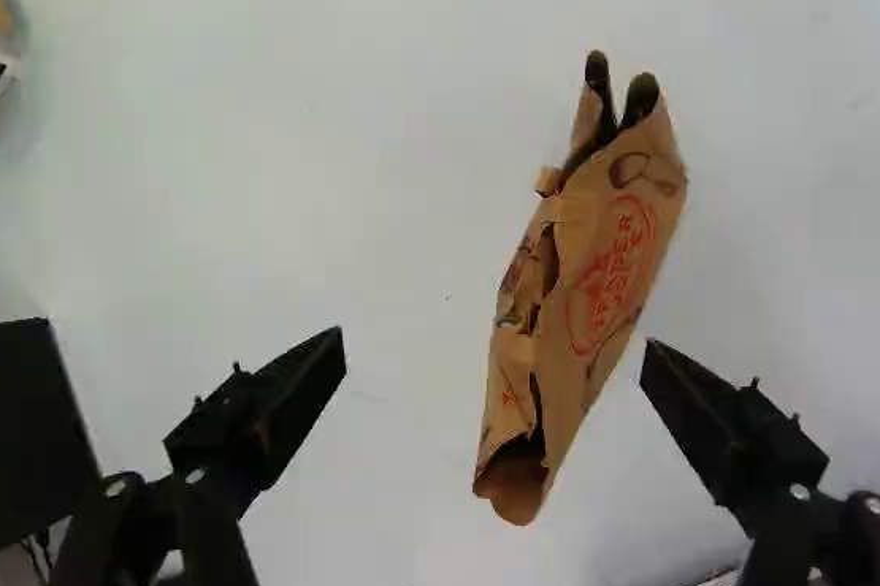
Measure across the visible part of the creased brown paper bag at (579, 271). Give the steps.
Actual span: about 32.7 cm
Edge pixels: (489, 498), (655, 81)
Apparent span = sqrt((655 - 489)^2 + (498 - 81)^2) = 449 px
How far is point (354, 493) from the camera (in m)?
0.69
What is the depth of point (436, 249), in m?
0.64
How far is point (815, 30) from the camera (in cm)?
49.6
